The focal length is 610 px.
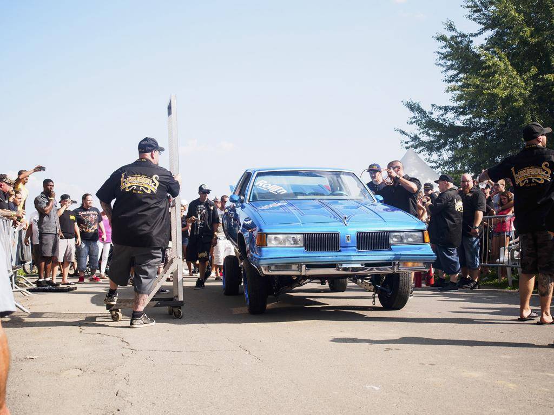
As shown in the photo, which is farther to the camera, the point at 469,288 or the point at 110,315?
the point at 469,288

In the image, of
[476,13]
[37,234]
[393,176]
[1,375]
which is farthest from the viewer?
[476,13]

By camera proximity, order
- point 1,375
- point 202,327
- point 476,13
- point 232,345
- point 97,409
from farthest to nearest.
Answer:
point 476,13
point 202,327
point 232,345
point 97,409
point 1,375

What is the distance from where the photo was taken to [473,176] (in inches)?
1180

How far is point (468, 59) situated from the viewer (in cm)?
3019

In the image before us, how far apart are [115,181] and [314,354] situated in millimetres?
3257

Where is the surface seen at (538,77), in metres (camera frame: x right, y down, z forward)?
(10.88, -5.42, 25.61)

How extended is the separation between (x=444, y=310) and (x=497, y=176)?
2.12m

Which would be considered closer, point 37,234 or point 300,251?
point 300,251

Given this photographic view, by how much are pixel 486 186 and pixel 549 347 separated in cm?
1134

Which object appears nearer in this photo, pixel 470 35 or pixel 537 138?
pixel 537 138

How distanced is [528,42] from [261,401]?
25.5 m

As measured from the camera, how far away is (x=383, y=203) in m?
9.09

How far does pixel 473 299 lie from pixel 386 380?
219 inches

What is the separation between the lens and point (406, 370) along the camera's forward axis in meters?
4.59

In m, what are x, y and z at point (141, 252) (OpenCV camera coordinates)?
(-1.54, 0.51, 6.99)

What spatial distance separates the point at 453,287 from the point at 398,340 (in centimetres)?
566

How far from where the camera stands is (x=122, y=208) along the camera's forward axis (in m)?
6.98

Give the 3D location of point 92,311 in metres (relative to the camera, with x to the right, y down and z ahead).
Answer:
(-2.52, 1.42, 8.38)

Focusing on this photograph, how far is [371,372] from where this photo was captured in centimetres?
455

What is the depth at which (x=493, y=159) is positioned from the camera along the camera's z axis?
1143 inches

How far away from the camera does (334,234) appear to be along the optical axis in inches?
275

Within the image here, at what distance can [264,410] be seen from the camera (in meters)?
3.65
